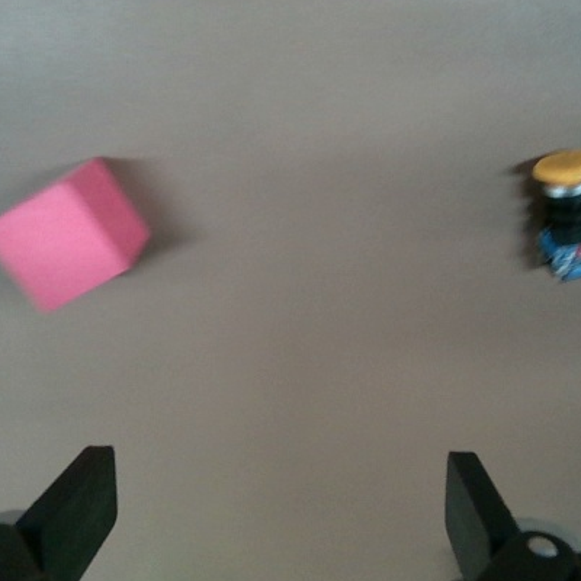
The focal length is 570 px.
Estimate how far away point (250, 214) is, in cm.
37.2
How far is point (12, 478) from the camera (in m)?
0.450
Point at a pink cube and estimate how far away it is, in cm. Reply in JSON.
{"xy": [77, 233], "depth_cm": 30.9}
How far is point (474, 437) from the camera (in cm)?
45.9
